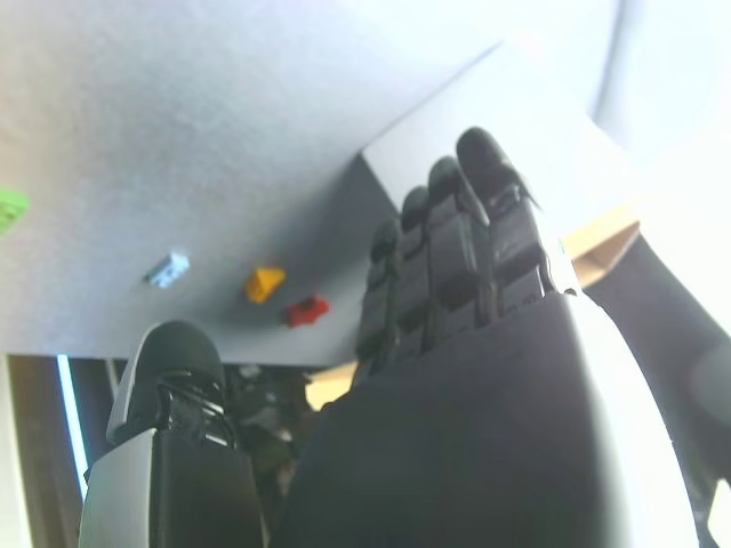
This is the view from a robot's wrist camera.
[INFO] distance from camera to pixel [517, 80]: 28.2 cm
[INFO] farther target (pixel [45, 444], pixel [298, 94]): Pixel [45, 444]
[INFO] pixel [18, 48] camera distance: 16.0 cm
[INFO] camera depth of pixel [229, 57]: 20.8 cm
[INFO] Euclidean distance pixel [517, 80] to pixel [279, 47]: 17.4 cm
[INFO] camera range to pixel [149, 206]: 26.6 cm
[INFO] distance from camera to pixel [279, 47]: 21.6 cm
